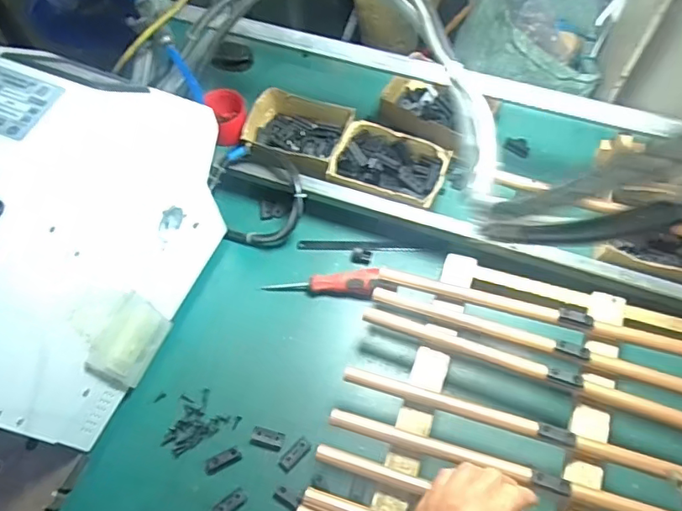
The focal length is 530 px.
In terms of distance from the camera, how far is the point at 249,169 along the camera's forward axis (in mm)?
694

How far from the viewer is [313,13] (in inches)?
68.92

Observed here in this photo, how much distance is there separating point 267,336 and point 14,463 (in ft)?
0.964

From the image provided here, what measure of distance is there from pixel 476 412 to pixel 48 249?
41.5 cm

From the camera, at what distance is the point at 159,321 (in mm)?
607

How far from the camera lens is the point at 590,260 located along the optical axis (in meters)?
0.620

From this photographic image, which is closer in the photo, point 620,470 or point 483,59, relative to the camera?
point 620,470

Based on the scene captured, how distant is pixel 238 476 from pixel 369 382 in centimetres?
17.1

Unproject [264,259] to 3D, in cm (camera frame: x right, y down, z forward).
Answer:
(-9.9, 0.5, 68.5)

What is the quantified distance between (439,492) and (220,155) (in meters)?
0.477

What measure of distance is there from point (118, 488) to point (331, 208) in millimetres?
394

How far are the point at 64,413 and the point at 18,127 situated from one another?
0.859 feet

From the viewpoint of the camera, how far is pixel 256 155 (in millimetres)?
687

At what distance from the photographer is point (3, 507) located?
1.791 feet

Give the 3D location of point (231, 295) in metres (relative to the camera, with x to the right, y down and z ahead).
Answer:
(-0.136, 0.050, 0.664)

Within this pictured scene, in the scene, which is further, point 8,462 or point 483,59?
point 483,59

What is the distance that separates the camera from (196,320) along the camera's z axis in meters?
0.645

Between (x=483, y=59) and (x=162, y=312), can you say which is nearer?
(x=162, y=312)

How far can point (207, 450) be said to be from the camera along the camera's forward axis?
1.898ft

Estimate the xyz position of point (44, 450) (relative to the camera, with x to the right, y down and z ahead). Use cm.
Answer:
(-31.4, 20.6, 56.7)

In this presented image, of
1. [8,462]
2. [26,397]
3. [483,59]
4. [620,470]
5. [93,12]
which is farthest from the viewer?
[93,12]

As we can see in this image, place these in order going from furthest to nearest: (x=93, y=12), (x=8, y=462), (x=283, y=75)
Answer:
(x=93, y=12)
(x=283, y=75)
(x=8, y=462)

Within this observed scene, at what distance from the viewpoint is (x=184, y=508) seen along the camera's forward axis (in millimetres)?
551
